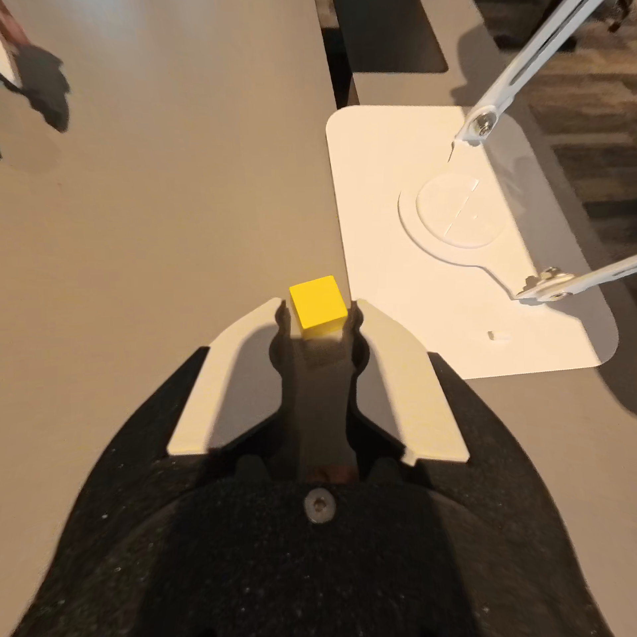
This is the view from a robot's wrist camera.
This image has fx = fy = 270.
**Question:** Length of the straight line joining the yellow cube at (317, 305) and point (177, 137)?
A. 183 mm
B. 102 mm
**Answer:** A. 183 mm

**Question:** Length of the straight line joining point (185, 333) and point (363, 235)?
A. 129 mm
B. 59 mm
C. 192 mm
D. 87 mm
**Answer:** A. 129 mm

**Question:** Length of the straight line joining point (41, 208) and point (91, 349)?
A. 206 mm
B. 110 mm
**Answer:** B. 110 mm

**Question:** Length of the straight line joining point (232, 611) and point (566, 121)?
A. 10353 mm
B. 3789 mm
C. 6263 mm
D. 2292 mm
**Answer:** D. 2292 mm

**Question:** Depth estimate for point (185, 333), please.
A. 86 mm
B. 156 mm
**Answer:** B. 156 mm

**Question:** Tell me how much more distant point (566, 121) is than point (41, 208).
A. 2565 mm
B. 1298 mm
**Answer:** B. 1298 mm

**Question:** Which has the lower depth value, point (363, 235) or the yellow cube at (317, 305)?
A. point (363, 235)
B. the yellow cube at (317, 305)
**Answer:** B. the yellow cube at (317, 305)

